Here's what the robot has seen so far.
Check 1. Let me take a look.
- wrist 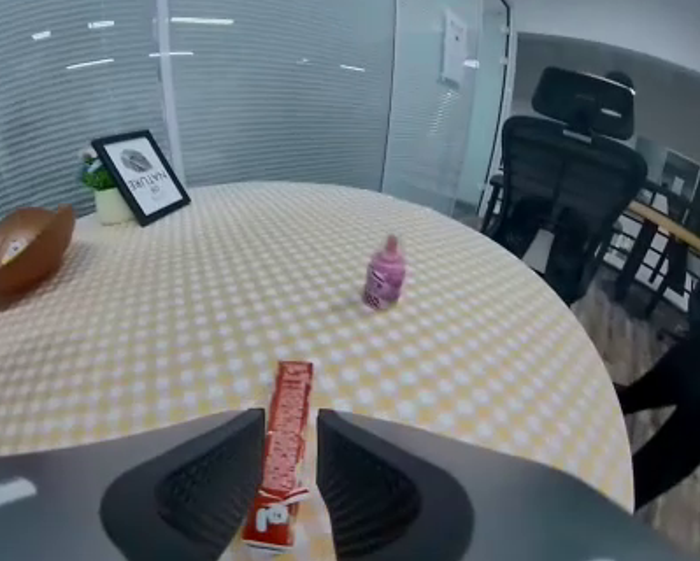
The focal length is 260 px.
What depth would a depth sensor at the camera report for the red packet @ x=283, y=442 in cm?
13.5
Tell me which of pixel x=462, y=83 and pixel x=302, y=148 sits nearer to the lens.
pixel x=302, y=148
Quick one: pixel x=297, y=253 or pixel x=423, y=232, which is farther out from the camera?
pixel x=423, y=232
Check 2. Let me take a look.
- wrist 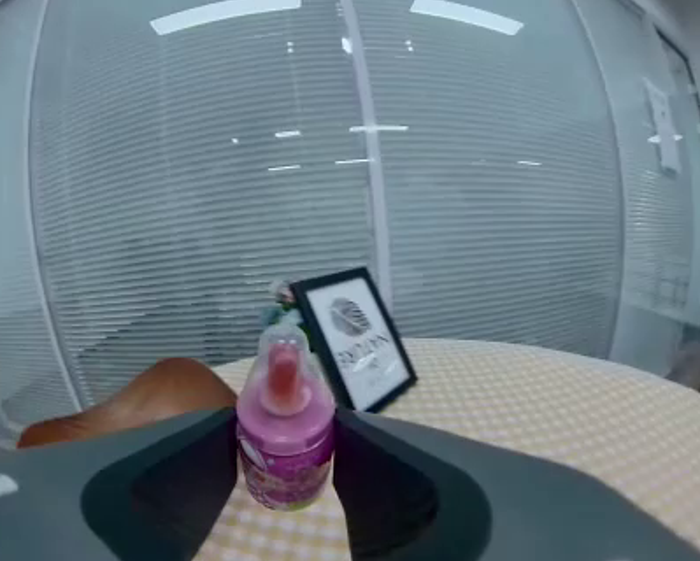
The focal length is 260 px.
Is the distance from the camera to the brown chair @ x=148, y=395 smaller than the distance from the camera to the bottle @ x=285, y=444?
nope
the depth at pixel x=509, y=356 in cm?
46.1
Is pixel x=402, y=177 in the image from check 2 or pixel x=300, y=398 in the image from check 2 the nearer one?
pixel x=300, y=398 in the image from check 2
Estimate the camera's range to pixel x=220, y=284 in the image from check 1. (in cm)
27.3
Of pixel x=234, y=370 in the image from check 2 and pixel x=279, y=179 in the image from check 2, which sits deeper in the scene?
pixel x=279, y=179 in the image from check 2
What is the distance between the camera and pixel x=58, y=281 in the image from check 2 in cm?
54.0
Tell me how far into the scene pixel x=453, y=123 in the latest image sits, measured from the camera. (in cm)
65.8
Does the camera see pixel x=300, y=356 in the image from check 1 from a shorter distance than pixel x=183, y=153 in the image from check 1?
yep
